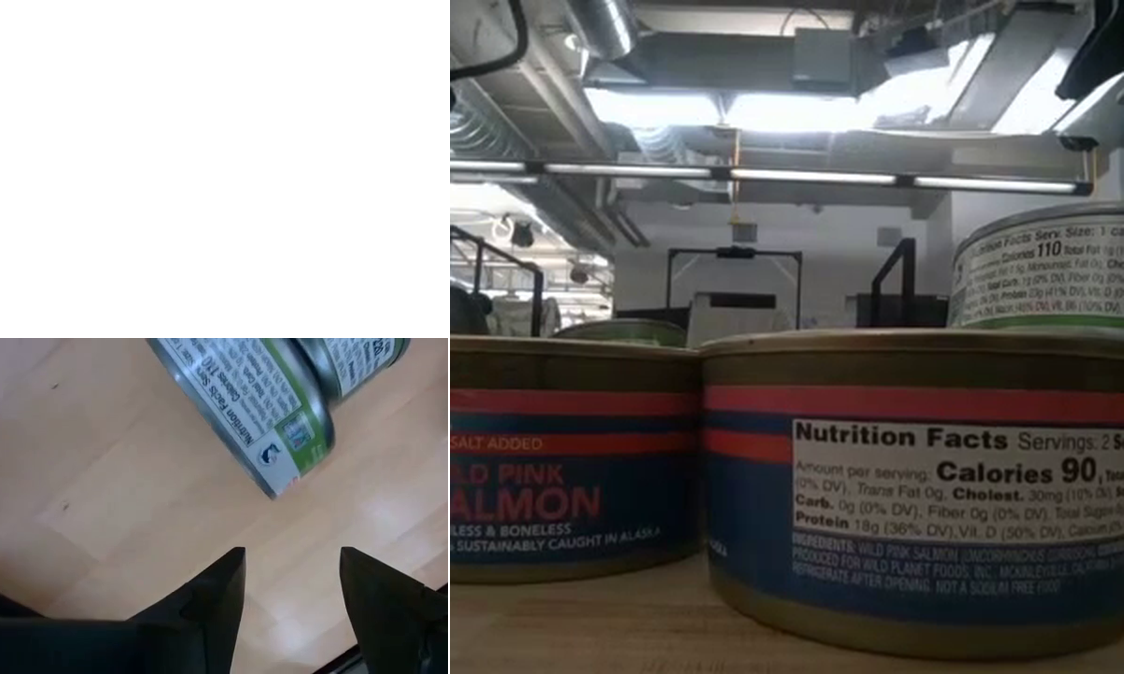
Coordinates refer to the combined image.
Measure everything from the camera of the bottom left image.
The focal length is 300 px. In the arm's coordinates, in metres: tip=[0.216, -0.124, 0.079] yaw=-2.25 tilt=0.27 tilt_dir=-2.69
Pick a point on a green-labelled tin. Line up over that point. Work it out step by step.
Green-labelled tin: pixel (247, 403)
Where the gripper would land: (240, 477)
Offset right in the picture: about -0.011 m, after correcting for the viewing angle (in raw pixels, the point is right of the landing spot)
Offset up in the picture: about 0.054 m
Picture right, in the arm's axes = (cos(yaw), sin(yaw)) = (cos(-2.25), sin(-2.25)) = (-0.628, -0.778)
Picture up, in the arm's axes = (-sin(yaw), cos(yaw)) = (0.778, -0.628)
Move = offset right * picture right + offset up * picture up = -0.011 * (-0.628, -0.778) + 0.054 * (0.778, -0.628) = (0.049, -0.025) m
New position = tip + move = (0.216, -0.124) + (0.049, -0.025) = (0.265, -0.149) m
Length of the move = sqrt(0.049^2 + (-0.025)^2) = 0.055 m
Lined up to begin with (within 0.02 m)? 0.055 >= 0.02, so no
